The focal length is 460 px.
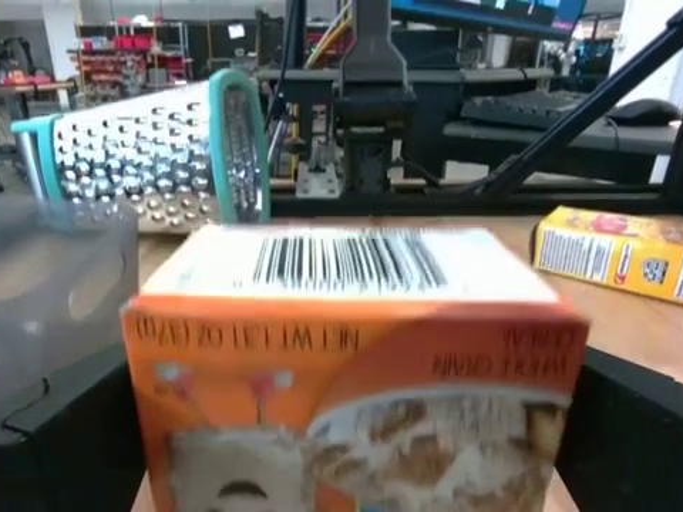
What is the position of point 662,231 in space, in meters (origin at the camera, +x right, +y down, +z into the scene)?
(0.244, -0.019, 0.370)

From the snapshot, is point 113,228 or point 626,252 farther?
point 626,252

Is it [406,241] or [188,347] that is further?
[406,241]

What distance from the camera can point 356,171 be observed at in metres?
0.520

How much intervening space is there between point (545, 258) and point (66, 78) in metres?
5.195

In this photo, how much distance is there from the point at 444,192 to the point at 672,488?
0.480 m

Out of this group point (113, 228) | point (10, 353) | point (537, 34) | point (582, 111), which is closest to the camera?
point (10, 353)

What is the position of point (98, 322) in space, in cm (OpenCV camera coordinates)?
(-12.1, 3.3, 21.9)

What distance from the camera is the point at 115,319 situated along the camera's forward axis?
0.237m

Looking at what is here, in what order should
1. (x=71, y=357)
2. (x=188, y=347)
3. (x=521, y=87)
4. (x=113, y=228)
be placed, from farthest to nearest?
(x=521, y=87) > (x=113, y=228) > (x=71, y=357) > (x=188, y=347)

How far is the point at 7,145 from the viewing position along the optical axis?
3.849 meters

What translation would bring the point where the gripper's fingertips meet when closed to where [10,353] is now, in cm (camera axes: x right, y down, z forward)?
(-12.9, 1.8, 5.7)

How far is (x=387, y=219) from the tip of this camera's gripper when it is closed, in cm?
41.6

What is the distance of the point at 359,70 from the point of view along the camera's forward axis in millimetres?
473

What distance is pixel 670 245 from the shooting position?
342 mm

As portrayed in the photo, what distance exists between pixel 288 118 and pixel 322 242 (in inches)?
41.05

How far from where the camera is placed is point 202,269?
79mm

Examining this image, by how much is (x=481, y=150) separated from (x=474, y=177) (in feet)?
0.190

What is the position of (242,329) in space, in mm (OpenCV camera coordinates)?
(-15, 11, 69)

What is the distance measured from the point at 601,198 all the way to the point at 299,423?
22.25 inches

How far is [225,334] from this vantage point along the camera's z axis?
70mm

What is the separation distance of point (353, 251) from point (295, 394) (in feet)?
0.095

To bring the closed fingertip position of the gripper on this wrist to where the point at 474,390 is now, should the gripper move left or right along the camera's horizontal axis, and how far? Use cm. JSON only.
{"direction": "right", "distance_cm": 2.0}

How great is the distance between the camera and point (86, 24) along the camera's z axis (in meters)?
4.390

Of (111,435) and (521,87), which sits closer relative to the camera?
(111,435)

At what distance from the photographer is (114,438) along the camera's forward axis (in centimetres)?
7.5

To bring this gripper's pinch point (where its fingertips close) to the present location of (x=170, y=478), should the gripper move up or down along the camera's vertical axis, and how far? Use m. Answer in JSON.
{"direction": "down", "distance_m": 0.020}
